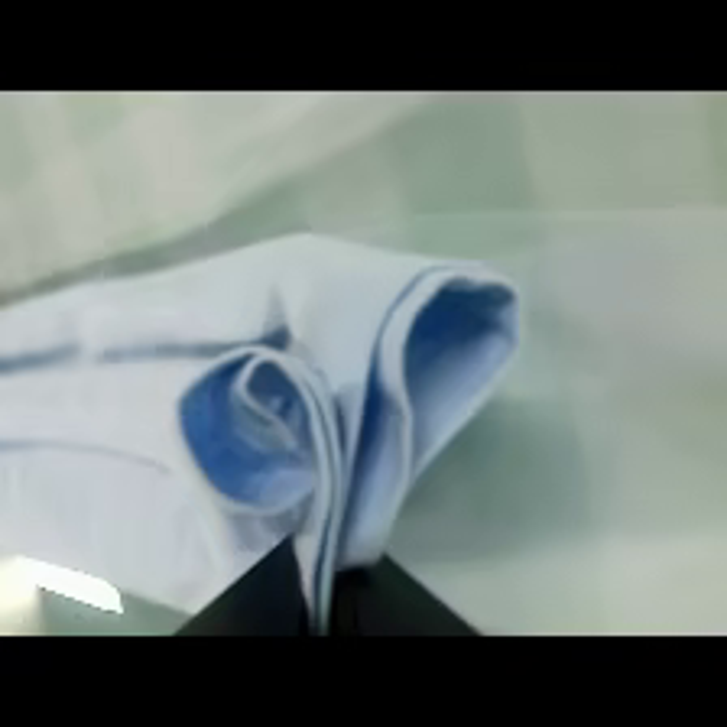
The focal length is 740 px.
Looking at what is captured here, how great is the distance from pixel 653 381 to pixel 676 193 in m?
0.042

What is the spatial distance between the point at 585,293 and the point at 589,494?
0.053 metres

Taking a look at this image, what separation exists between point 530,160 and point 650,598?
0.115m

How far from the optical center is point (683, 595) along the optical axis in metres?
0.186

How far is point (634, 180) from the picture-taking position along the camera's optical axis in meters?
0.161

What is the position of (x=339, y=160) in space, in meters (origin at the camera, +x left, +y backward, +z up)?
(-0.007, -0.214, 0.070)

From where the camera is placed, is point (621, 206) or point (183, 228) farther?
point (183, 228)

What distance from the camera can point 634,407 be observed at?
17.7 cm

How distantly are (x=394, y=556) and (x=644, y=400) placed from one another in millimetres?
105

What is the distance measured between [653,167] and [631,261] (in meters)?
0.020

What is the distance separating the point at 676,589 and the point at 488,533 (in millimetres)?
52

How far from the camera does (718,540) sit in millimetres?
175

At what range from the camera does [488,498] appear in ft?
0.709

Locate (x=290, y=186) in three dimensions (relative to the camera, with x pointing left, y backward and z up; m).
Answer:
(0.008, -0.231, 0.068)

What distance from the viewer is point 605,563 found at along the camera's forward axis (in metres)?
0.197

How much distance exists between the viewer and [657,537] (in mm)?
185

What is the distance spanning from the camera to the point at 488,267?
19.3 centimetres

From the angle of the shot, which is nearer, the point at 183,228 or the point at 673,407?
the point at 673,407

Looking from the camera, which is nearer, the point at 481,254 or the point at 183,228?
the point at 481,254

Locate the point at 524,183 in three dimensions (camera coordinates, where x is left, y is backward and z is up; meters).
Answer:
(-0.050, -0.178, 0.053)

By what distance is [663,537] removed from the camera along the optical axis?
0.602 ft
